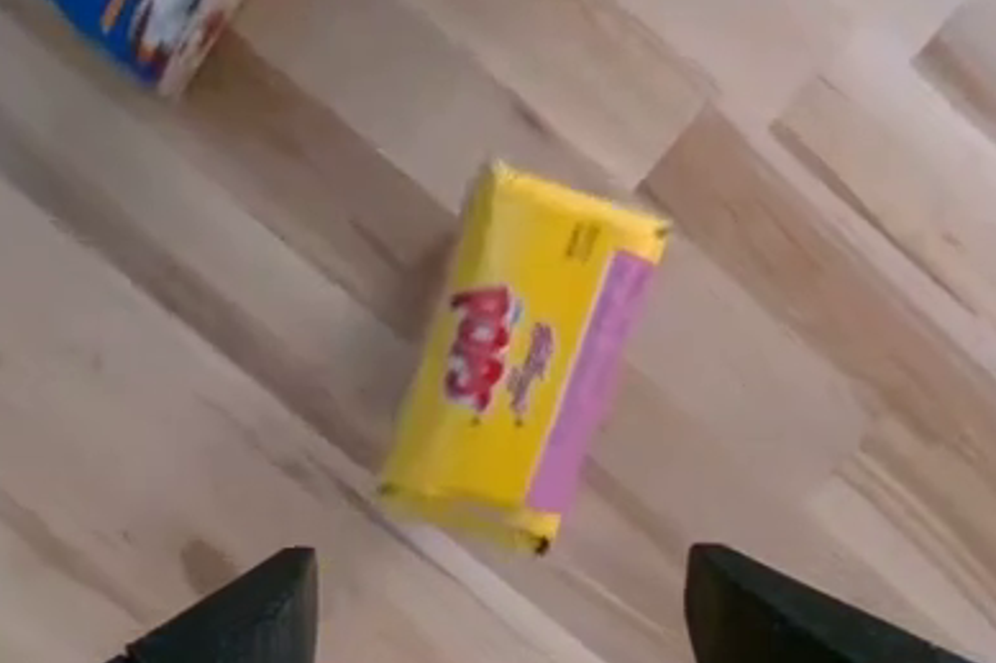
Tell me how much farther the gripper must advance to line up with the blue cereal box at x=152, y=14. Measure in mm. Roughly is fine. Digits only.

163

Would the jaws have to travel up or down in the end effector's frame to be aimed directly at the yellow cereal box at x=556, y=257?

up

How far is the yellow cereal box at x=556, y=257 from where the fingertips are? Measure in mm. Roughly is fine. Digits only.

76

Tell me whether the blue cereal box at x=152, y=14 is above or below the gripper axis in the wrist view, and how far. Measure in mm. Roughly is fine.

up 86

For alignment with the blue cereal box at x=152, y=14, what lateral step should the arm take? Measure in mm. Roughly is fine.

left 90

